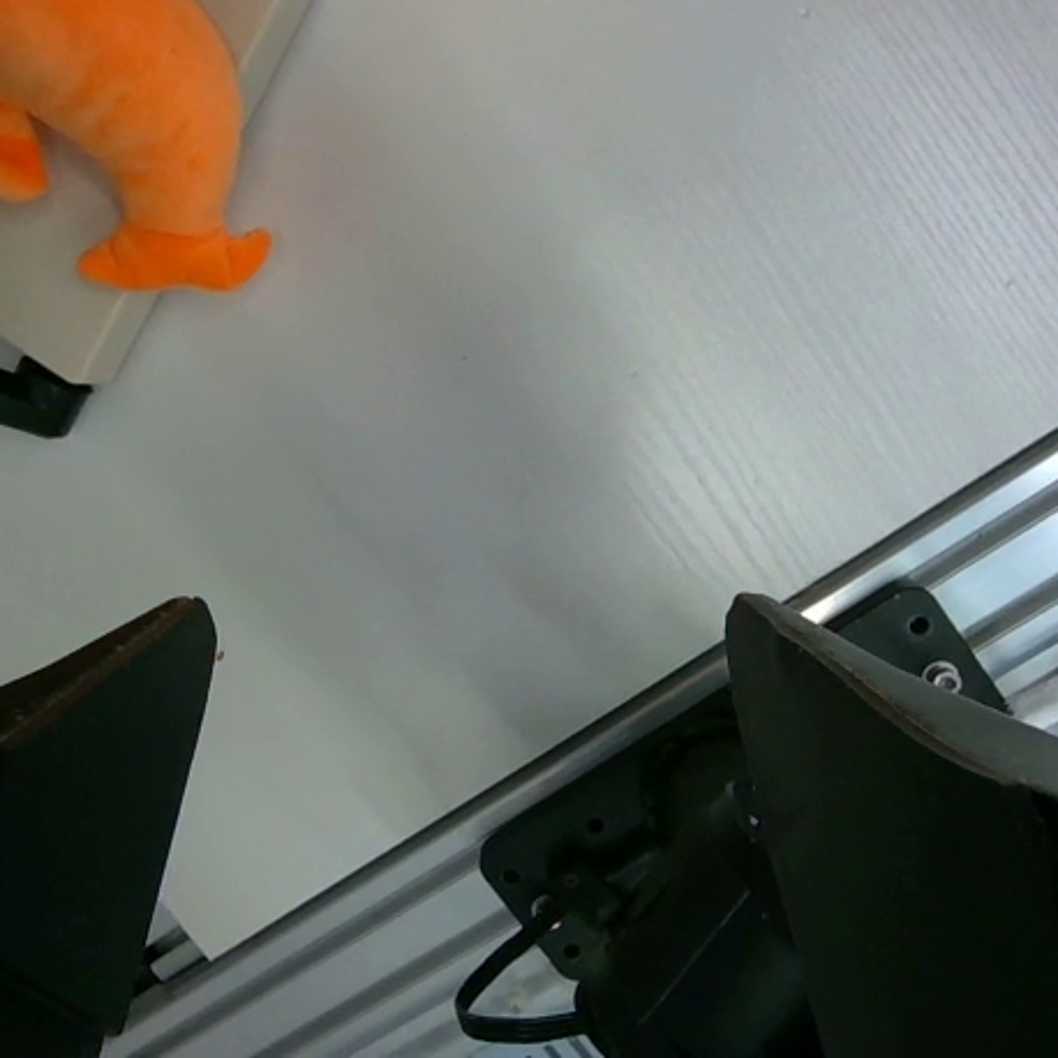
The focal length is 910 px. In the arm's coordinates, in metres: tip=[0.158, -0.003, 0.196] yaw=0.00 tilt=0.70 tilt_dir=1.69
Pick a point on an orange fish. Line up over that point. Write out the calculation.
Orange fish: at (56, 88)
Going straight down, the gripper lands at: (523, 469)
Offset right in the image ≈ -0.124 m
Offset up in the image ≈ 0.117 m
Image right, in the arm's axes = (cos(yaw), sin(yaw)) = (cos(0.00), sin(0.00)) = (1.000, 0.000)
Image up, in the arm's axes = (-sin(yaw), cos(yaw)) = (0.000, 1.000)
Move = offset right × image right + offset up × image up = -0.124 × (1.000, 0.000) + 0.117 × (0.000, 1.000) = (-0.124, 0.117) m
Goal = tip + move = (0.158, -0.003) + (-0.124, 0.117) = (0.034, 0.114) m
Distance to move = √((-0.124)² + 0.117²) = 0.170 m
Lined up before moving (within 0.02 m)? 0.170 ≥ 0.02, so no
